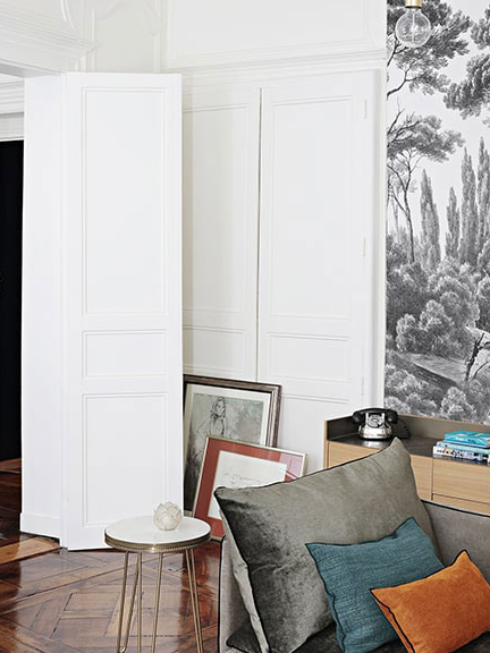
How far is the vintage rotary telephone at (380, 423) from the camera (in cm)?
459.4
